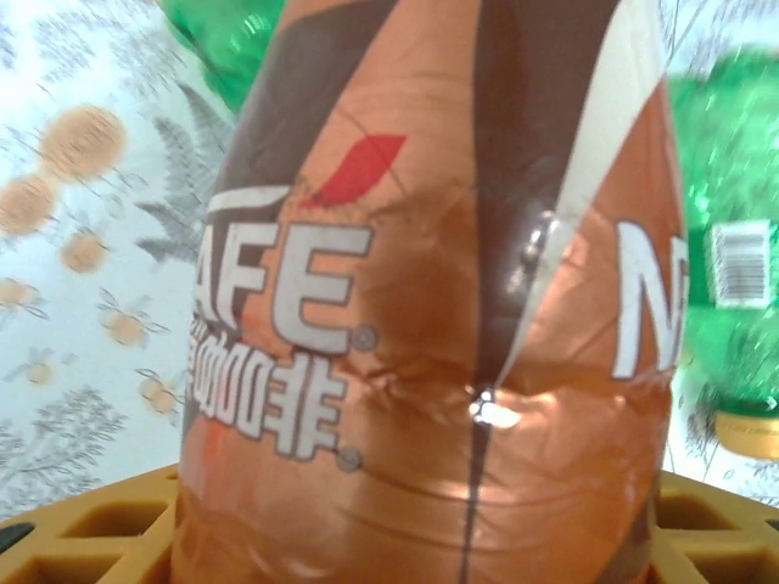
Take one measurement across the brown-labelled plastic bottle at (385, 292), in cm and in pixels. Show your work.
Physical size ≈ 6.7 cm
Edges: (195, 292), (687, 292)
Size in pixels = 687 − 195 = 492 px
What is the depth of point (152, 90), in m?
0.242
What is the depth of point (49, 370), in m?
0.215
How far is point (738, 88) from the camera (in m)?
0.181
